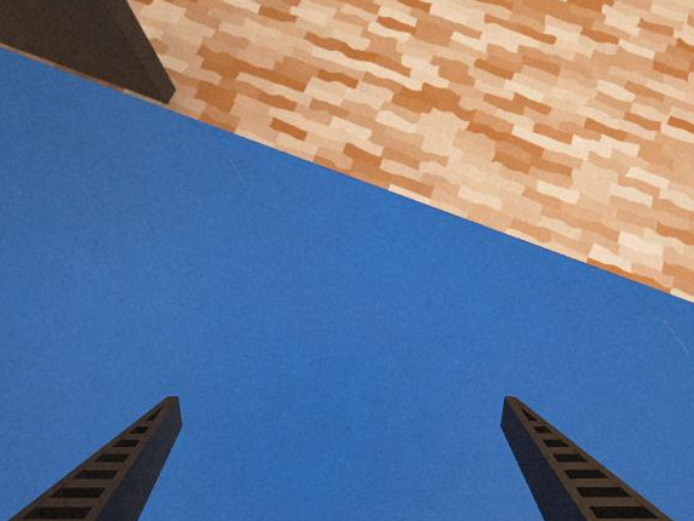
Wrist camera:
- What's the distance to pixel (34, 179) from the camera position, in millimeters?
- 242 mm
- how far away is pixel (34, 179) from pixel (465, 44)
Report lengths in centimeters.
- 139.0 cm
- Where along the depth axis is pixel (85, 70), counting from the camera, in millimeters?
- 1243 mm
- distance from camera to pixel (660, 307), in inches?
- 9.4 in
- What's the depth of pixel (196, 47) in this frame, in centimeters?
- 130.6 cm
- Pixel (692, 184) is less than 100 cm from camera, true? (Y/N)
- N
